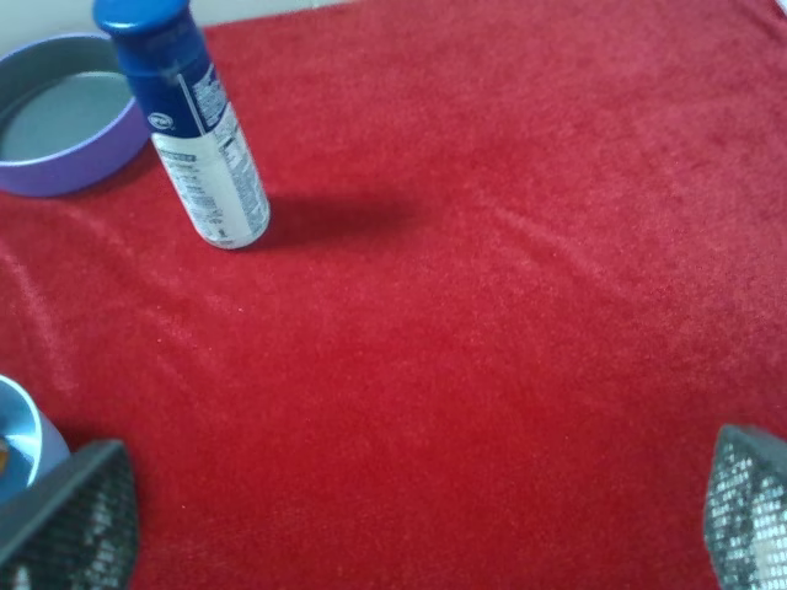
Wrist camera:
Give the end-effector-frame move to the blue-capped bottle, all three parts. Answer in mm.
Left 112 millimetres, up 7 millimetres, forward 313 millimetres.
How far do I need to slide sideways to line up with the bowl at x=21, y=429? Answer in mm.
Left 211 millimetres.
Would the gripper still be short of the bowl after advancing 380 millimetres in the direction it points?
No.
